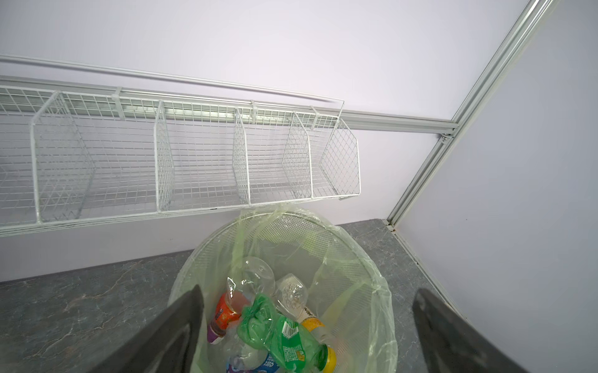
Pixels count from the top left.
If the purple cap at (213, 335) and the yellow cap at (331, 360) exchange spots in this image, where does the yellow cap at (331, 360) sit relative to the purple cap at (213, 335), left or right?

left

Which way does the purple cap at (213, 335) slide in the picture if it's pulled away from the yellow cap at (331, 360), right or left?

left

